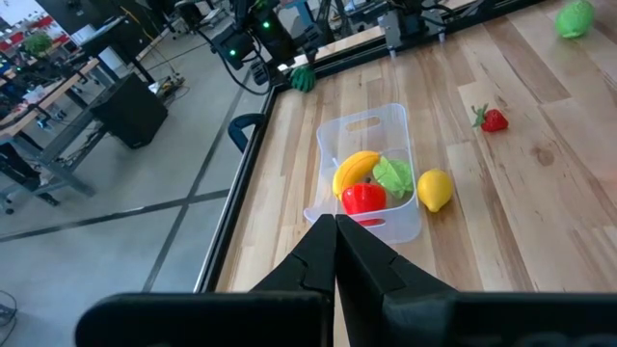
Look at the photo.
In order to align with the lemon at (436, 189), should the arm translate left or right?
Right.
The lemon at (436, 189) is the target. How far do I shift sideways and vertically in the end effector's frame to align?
14.7 centimeters right and 9.4 centimeters down.
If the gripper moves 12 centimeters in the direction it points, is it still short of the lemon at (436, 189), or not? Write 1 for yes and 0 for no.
1
